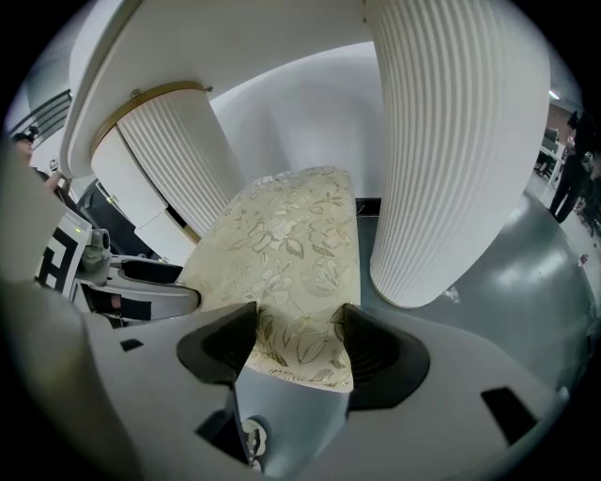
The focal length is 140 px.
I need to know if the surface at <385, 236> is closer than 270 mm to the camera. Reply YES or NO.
NO
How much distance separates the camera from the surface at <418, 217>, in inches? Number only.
8.7
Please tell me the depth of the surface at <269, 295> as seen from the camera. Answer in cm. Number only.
11.0
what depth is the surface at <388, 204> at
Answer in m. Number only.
0.301
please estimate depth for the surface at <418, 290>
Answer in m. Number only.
0.320
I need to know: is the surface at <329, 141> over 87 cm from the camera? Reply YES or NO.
NO
